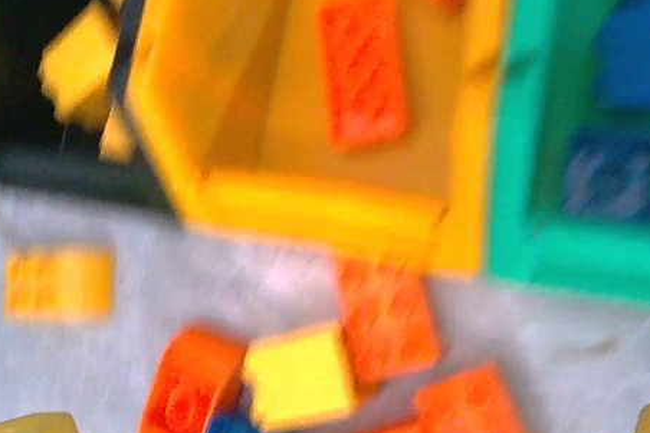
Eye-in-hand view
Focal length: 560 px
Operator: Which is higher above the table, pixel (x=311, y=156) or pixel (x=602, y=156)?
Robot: pixel (x=602, y=156)
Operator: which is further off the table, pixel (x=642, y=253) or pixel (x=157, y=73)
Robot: pixel (x=157, y=73)
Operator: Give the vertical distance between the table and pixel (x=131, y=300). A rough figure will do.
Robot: 0 mm
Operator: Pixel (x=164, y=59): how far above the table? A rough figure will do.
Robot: 73 mm
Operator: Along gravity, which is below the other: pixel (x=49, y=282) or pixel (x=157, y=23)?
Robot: pixel (x=49, y=282)
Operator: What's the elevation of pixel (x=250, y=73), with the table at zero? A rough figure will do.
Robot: 22 mm
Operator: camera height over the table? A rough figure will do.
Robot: 227 mm
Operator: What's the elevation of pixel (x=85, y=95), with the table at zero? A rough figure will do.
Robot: 30 mm
